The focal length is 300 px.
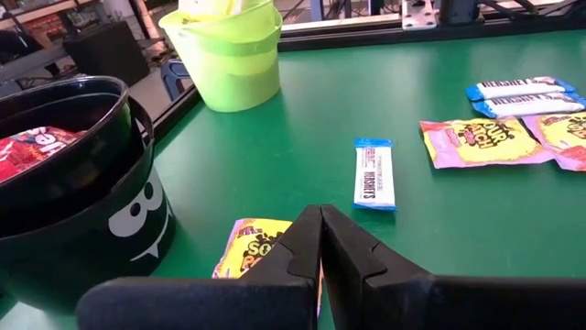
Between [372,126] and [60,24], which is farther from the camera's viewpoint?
[60,24]

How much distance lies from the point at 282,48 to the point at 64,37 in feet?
11.185

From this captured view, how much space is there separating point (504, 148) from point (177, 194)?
0.945 feet

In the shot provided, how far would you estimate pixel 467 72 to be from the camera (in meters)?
0.363

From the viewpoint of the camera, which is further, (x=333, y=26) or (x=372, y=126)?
(x=333, y=26)

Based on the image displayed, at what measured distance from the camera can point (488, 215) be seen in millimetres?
204

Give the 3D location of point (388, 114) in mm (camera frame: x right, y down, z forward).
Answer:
(103, -58, 324)

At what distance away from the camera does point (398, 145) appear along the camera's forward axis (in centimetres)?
27.9

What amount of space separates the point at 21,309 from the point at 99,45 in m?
3.369

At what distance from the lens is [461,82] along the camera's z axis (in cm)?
34.8

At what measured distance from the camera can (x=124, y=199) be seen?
17.6 centimetres

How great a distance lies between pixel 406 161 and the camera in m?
0.260

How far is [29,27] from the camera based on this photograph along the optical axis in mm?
2654

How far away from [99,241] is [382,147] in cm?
22.6

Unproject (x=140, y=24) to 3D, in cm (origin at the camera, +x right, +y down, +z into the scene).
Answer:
(-209.8, -194.3, 399.0)

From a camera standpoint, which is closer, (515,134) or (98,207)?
(98,207)

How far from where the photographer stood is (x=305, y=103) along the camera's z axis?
0.378 metres

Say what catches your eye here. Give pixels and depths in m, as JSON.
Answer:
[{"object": "yellow-and-pink packet", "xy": [251, 252], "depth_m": 0.203}, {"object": "white-and-blue bar", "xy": [374, 172], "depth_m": 0.245}]
